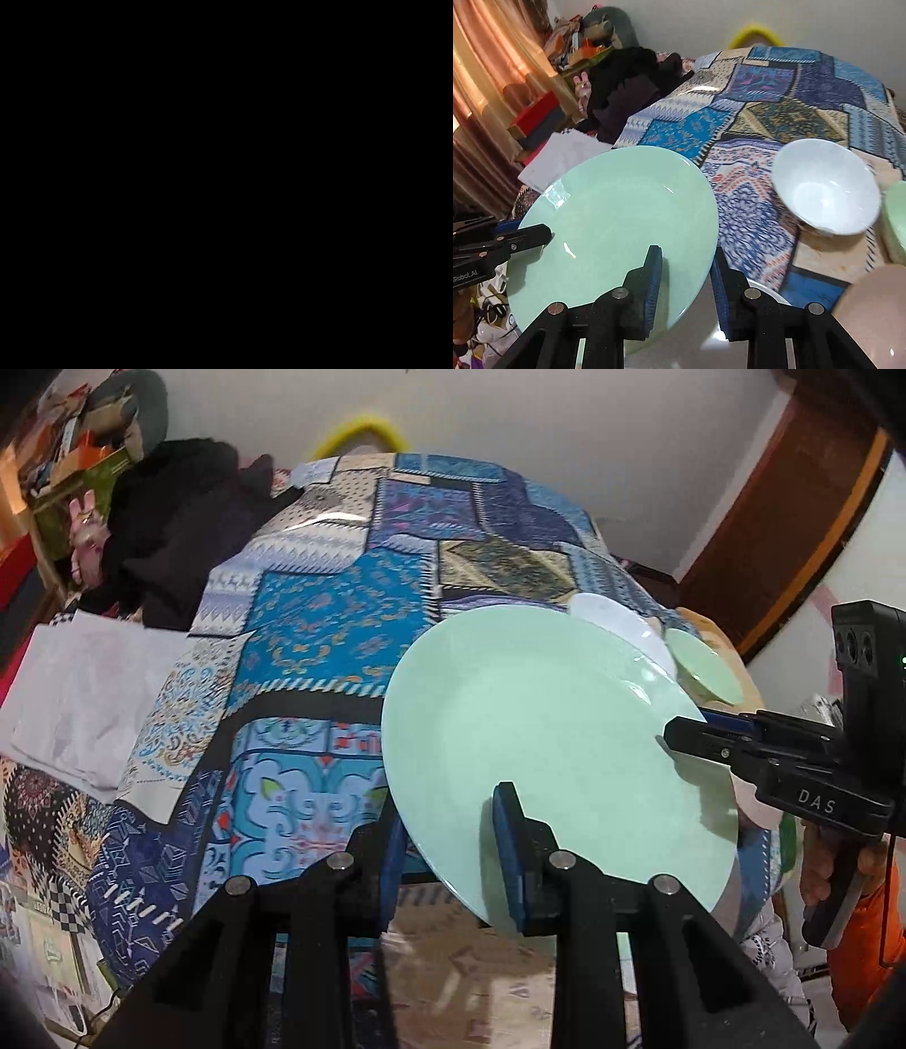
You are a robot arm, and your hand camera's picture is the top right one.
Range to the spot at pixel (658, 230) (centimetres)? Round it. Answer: Approximately 14 centimetres.
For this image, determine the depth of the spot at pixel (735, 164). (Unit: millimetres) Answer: Approximately 300 millimetres.
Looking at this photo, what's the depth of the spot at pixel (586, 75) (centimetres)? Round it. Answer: Approximately 89 centimetres.
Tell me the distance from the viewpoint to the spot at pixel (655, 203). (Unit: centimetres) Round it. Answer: Approximately 15 centimetres.
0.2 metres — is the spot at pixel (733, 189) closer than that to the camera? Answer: No.
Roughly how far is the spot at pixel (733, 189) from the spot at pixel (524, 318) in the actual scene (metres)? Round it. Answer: Approximately 0.27 metres.
